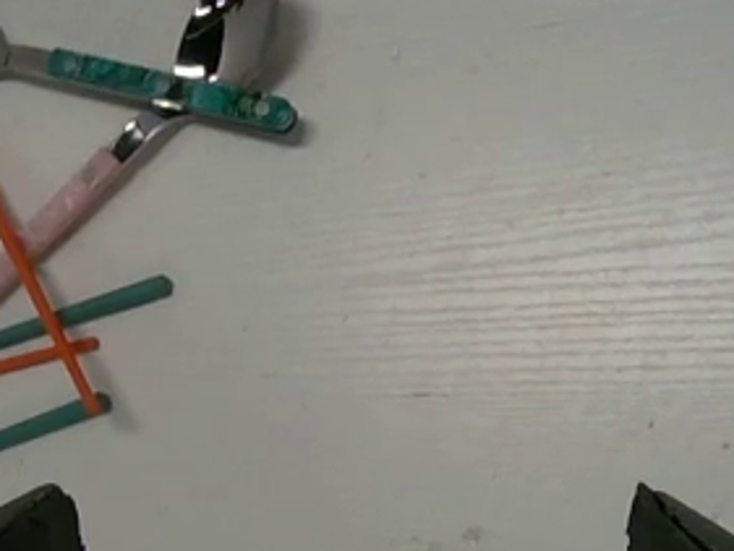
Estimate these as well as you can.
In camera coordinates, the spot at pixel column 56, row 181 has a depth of 43.6 cm.
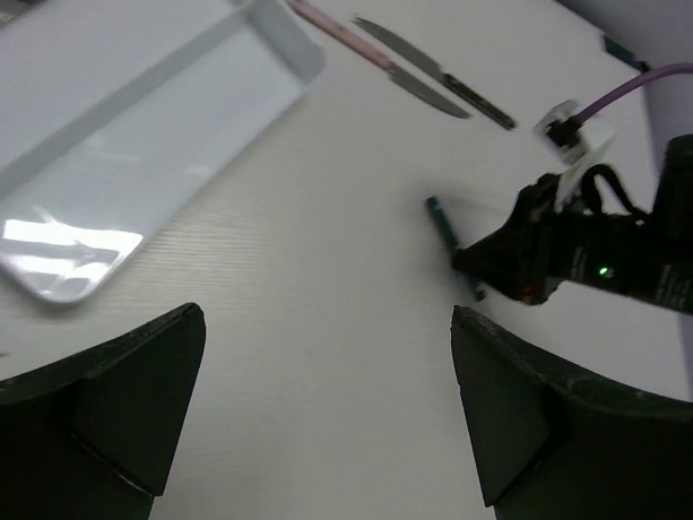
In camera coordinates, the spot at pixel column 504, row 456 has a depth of 9.8 cm.
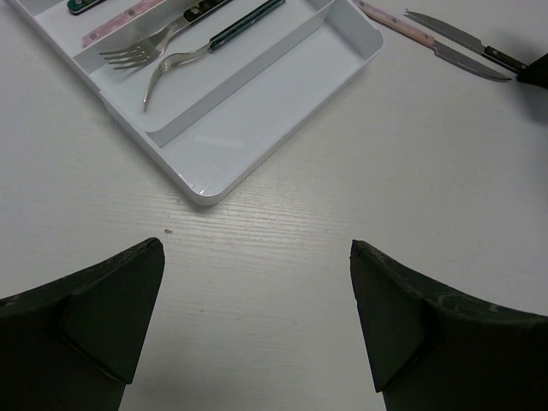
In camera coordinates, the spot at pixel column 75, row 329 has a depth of 8.4 cm.
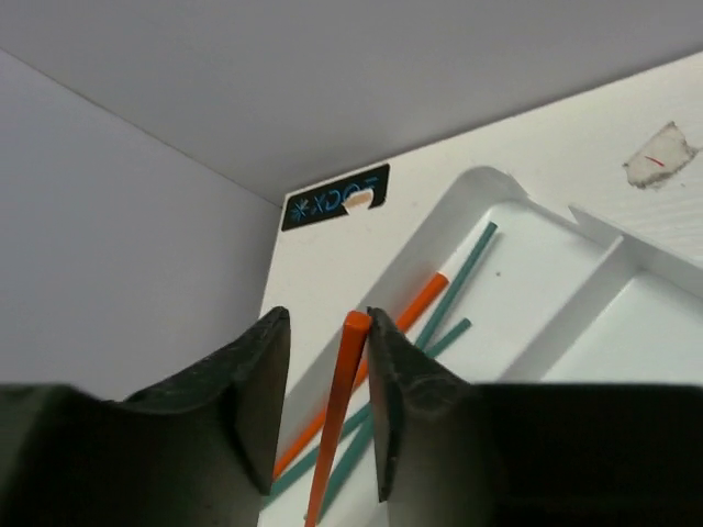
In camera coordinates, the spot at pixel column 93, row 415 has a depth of 4.1 cm.
